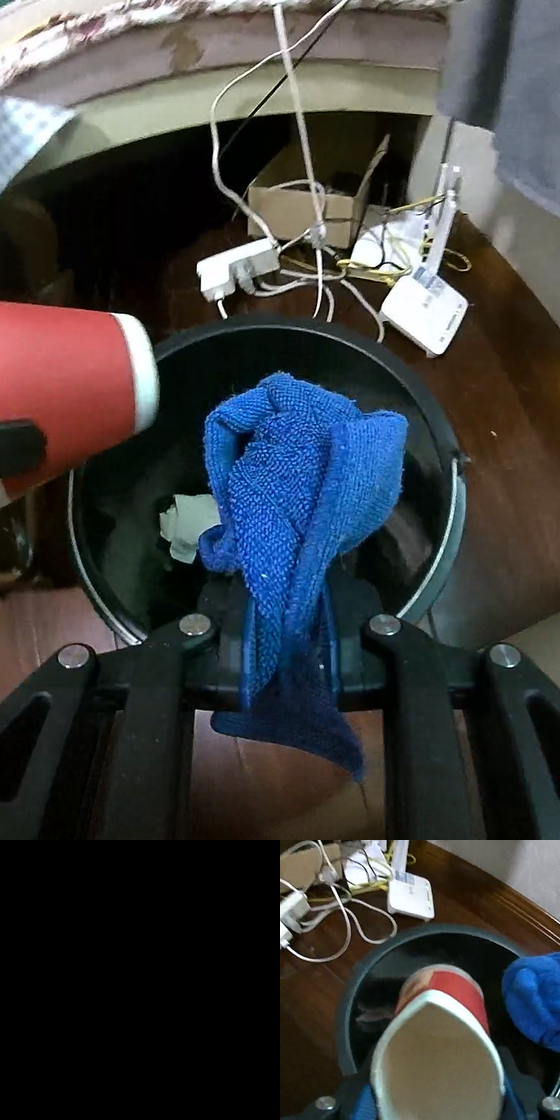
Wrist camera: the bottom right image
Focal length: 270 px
Prompt: what depth is the black round bin seen at (x=359, y=985) at
(Unit: cm)
Response: The black round bin seen at (x=359, y=985) has a depth from the camera of 25.0cm.

Prompt: The spot at (x=529, y=845) nearer to the lens than the red paper cup seen at (x=441, y=1081)? True or false?
Response: false

Prompt: which of the router seen at (x=410, y=895) and the white power strip seen at (x=281, y=921) does the camera see from farther away
Response: Of the router seen at (x=410, y=895) and the white power strip seen at (x=281, y=921), the more distant from the viewpoint is the router.

Prompt: what is distance of the spot at (x=498, y=1116) to the camera
(Unit: cm)
Response: Measured from the camera, the spot at (x=498, y=1116) is 8.8cm away.

Prompt: What depth does the camera see the spot at (x=429, y=1064) at (cm)?
Response: The estimated depth of the spot at (x=429, y=1064) from the camera is 9.1cm.

Prompt: In terms of distance to the camera, which is greater: the spot at (x=435, y=918) or the spot at (x=353, y=1039)?
Response: Of the pair the spot at (x=435, y=918) and the spot at (x=353, y=1039), the one farther out is the spot at (x=435, y=918).

Prompt: please estimate depth for the spot at (x=451, y=1000)
(Unit: cm)
Response: Measured from the camera, the spot at (x=451, y=1000) is 9.3cm away.

Prompt: What is the depth value of the spot at (x=321, y=1027) (cm)?
Response: In this image, the depth of the spot at (x=321, y=1027) is roughly 46.2cm.

